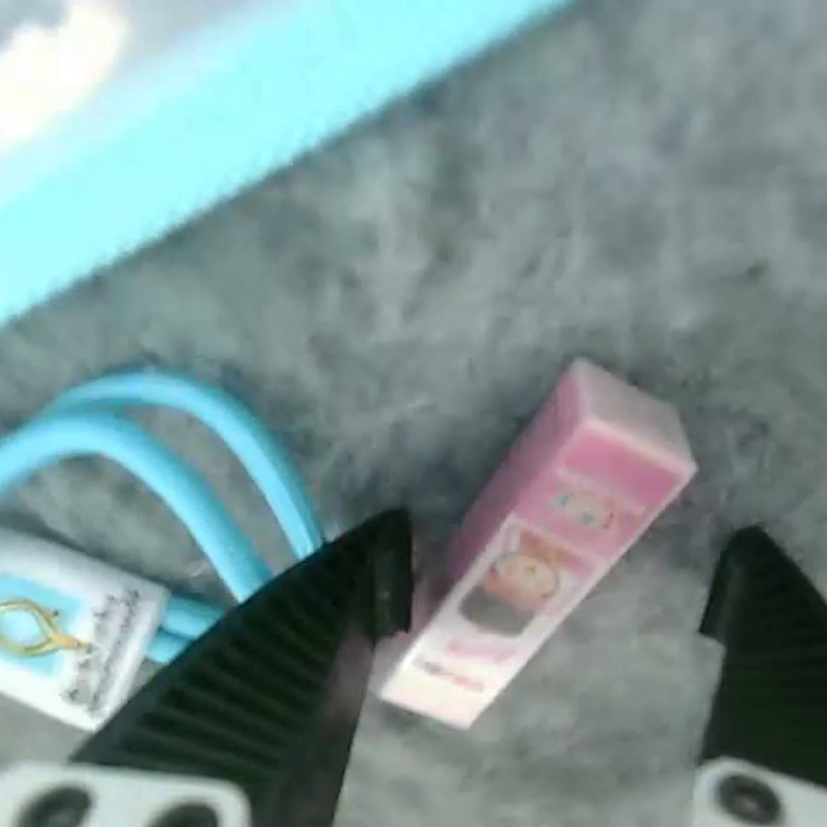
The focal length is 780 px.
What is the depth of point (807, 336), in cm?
10.1
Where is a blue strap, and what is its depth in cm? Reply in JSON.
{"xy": [159, 466], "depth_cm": 11.2}
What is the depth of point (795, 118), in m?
0.09
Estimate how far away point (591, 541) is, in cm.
10.4
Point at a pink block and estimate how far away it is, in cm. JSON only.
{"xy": [557, 519], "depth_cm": 10.2}
